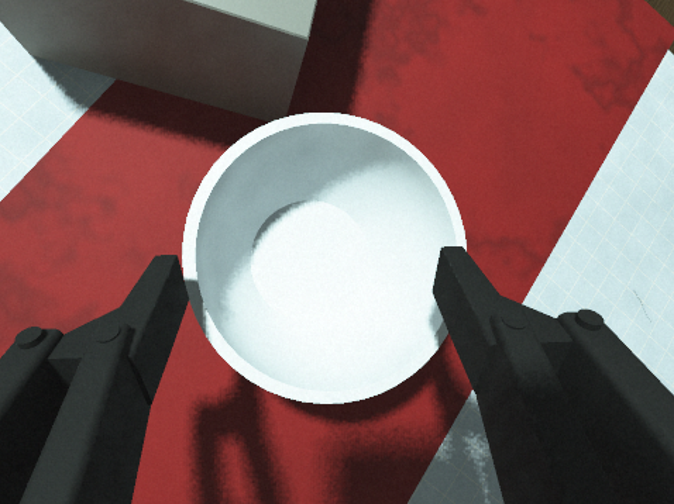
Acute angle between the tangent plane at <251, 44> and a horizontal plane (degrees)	90
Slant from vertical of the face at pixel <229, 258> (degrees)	33
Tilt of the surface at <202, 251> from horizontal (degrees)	79
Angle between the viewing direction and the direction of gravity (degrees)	15
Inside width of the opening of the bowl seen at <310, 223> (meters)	0.086
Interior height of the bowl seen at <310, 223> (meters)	0.039
